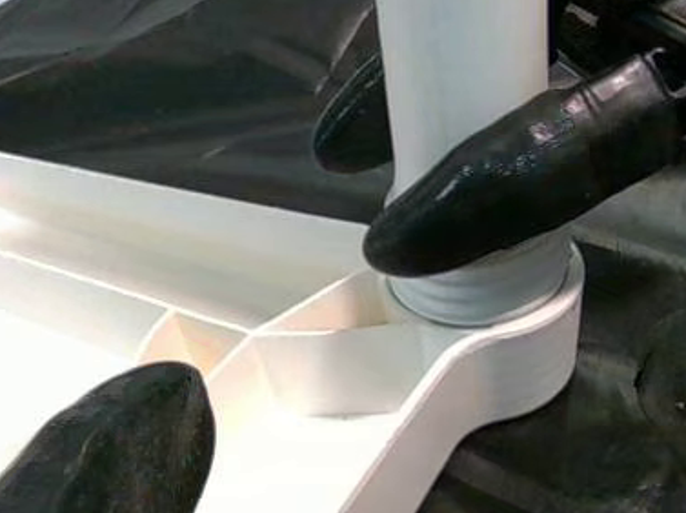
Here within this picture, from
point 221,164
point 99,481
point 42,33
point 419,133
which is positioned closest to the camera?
point 99,481

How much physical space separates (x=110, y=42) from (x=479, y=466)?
13.95 inches

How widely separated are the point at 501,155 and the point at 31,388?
0.536 feet

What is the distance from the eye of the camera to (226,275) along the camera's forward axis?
0.252 metres

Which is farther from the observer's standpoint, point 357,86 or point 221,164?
point 221,164

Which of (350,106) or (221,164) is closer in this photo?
(350,106)

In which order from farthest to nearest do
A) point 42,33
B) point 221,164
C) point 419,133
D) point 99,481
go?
point 42,33 → point 221,164 → point 419,133 → point 99,481

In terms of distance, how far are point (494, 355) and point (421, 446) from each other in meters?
0.028

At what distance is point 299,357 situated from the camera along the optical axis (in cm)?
19.2

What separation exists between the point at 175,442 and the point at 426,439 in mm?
97

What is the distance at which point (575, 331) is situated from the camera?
18.9 cm

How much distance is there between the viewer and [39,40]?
47.5 cm

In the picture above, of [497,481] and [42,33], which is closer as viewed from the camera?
[497,481]

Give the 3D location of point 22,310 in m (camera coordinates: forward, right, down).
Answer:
(0.255, -0.110, 0.019)

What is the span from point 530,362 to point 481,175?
0.060m

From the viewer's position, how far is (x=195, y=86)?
383 mm

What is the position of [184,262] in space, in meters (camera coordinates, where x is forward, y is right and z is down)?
(0.264, -0.056, 0.002)

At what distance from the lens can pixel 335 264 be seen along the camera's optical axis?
0.713 feet

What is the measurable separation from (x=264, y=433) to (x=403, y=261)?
0.070m

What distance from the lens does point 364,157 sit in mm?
211

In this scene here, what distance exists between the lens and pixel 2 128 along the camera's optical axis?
39.7 cm

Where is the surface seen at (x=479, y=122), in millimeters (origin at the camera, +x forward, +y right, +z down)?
(154, 29, -28)

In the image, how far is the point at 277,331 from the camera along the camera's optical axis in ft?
0.622
